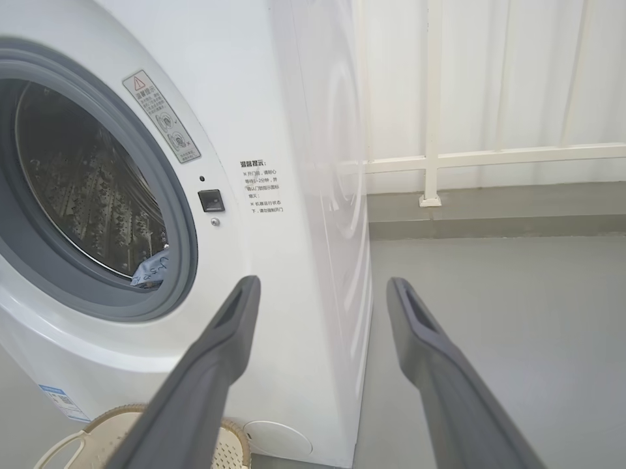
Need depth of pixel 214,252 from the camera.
Roughly 32.9 centimeters.

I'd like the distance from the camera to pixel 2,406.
The camera is 66.8 centimeters from pixel 2,406.

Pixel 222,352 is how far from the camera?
Close to 7.1 centimeters.

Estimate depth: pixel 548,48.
It's 77.9 centimeters away.

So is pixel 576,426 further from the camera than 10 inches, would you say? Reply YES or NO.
YES

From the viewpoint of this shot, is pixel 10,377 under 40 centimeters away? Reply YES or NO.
NO

